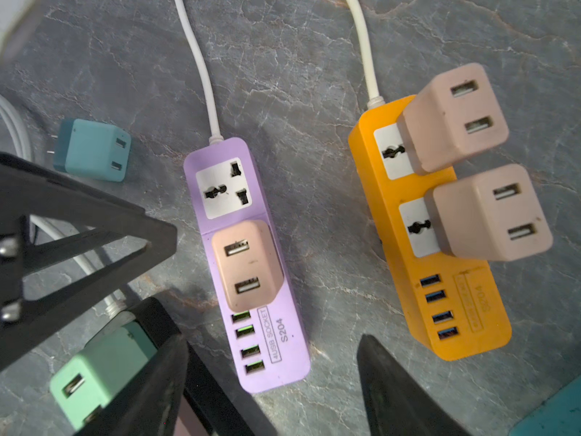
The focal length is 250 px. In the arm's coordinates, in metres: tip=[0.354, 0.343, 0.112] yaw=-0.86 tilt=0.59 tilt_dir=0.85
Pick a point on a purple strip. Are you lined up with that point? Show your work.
Purple strip: pixel (297, 362)
Where the gripper would land: (278, 304)
Gap right in the image ≈ 0.013 m
Gap up in the image ≈ -0.035 m
Image right, in the arm's axes = (cos(yaw), sin(yaw)) = (cos(-0.86), sin(-0.86)) = (0.652, -0.758)
Image up, in the arm's axes = (-sin(yaw), cos(yaw)) = (0.758, 0.652)
Move = gap right × image right + gap up × image up = 0.013 × (0.652, -0.758) + (-0.035) × (0.758, 0.652) = (-0.018, -0.033) m
New position = tip + move = (0.354, 0.343) + (-0.018, -0.033) = (0.336, 0.310) m
Distance to move = √((-0.018)² + (-0.033)²) = 0.038 m
Lined up (within 0.02 m)? 0.038 ≥ 0.02, so no
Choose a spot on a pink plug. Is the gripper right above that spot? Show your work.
Pink plug: pixel (247, 271)
Where the gripper would land: (278, 304)
Gap right in the image ≈ -0.013 m
Gap up in the image ≈ 0.025 m
Image right, in the arm's axes = (cos(yaw), sin(yaw)) = (cos(-0.86), sin(-0.86)) = (0.652, -0.758)
Image up, in the arm's axes = (-sin(yaw), cos(yaw)) = (0.758, 0.652)
Move = gap right × image right + gap up × image up = -0.013 × (0.652, -0.758) + 0.025 × (0.758, 0.652) = (0.010, 0.026) m
New position = tip + move = (0.354, 0.343) + (0.010, 0.026) = (0.364, 0.369) m
Distance to move = √(0.010² + 0.026²) = 0.028 m
Lined up (within 0.02 m)? 0.028 ≥ 0.02, so no
